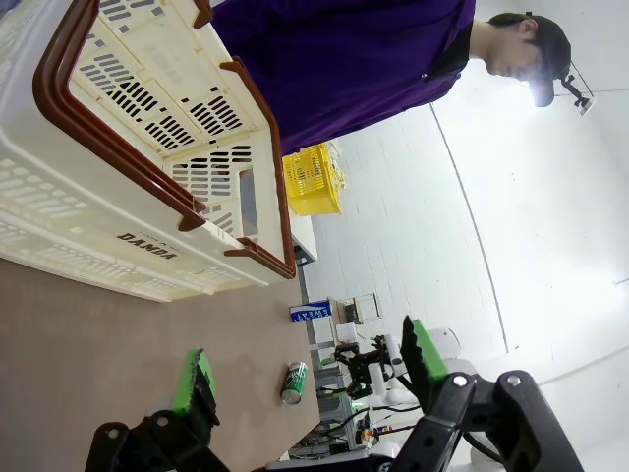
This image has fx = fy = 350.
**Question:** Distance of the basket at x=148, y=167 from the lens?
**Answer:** I'd estimate 0.6 feet.

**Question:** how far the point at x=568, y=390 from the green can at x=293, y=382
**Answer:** It comes to 12.3 feet.

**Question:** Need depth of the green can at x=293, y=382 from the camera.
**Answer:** Somewhere near 2.8 feet.

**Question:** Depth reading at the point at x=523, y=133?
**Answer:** Close to 12.4 feet.

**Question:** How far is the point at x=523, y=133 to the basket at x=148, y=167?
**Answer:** roughly 15.4 feet

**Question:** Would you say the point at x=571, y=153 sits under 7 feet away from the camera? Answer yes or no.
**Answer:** No.

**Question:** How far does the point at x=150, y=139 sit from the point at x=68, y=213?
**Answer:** I get 1.1 feet.

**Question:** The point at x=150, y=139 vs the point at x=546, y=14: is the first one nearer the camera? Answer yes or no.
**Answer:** Yes.

